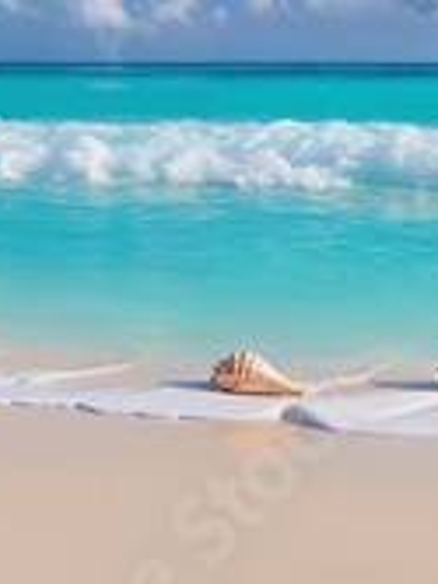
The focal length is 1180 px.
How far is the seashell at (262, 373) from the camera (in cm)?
497.3
